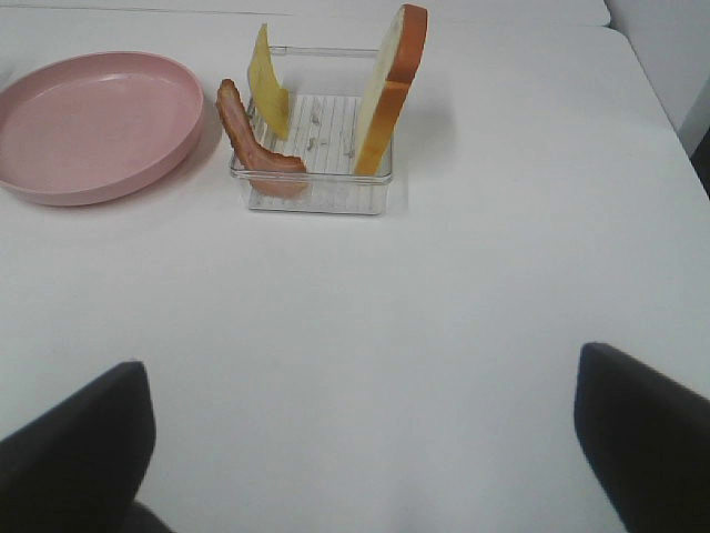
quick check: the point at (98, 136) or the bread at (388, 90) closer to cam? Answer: The bread at (388, 90) is closer.
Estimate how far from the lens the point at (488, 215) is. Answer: Estimated at 48.0 centimetres.
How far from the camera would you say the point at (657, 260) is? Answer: Somewhere near 44.9 centimetres.
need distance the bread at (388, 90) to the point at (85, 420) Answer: 37.6 centimetres
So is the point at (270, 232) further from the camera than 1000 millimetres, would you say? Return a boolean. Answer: false
